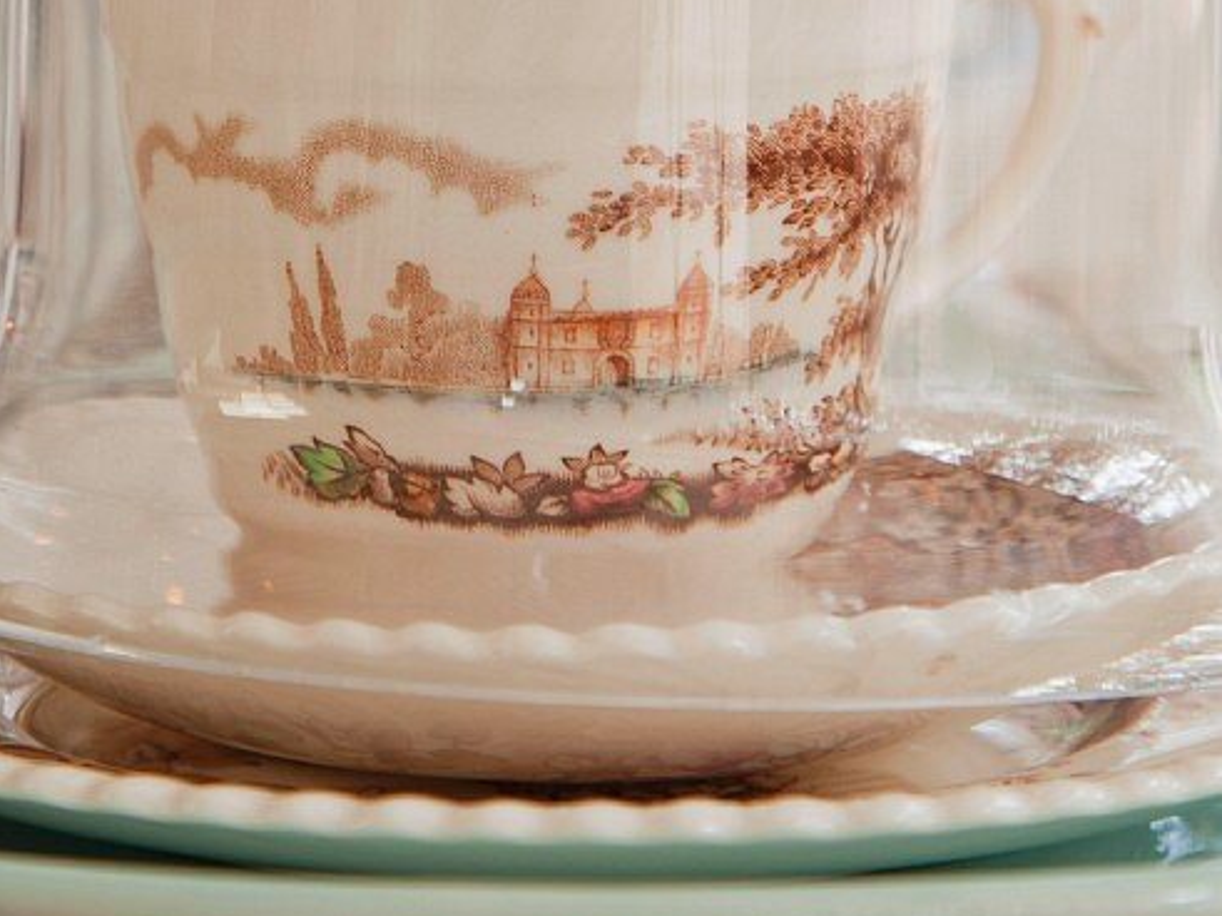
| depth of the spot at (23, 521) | 20.2in |
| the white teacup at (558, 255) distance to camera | 19.1in |
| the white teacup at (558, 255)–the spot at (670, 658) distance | 1.7in |
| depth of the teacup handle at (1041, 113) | 21.2in |
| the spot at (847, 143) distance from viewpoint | 19.5in |
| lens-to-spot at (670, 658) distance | 18.3in |
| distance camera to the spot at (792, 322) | 19.4in |
